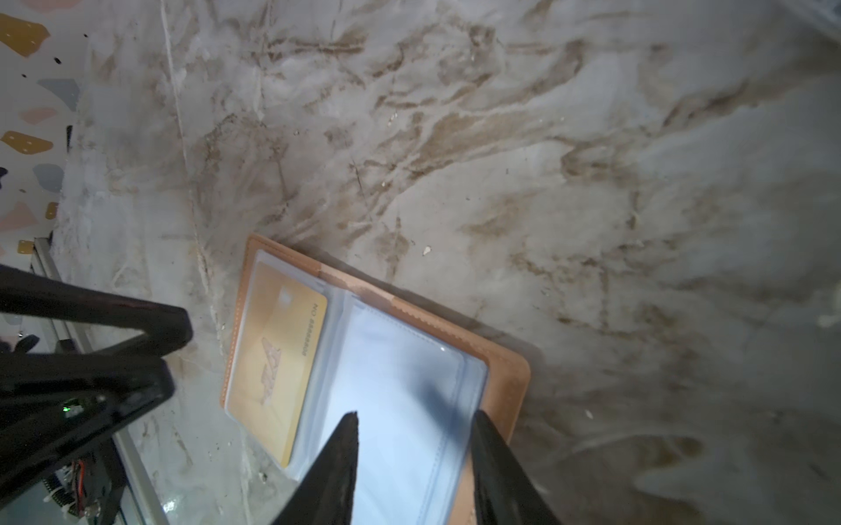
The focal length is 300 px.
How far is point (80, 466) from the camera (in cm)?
27.1
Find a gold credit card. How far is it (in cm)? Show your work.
Location: (284, 309)
Edge pixels: (253, 435), (292, 278)
Apparent span = √((292 - 253)² + (435 - 278)²) = 162 px
Real span ≈ 8.6 cm
Depth = focal length · real span / apparent span = 300 · 8.6 / 162 = 15.9 cm
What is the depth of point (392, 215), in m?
0.13
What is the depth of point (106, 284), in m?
0.30
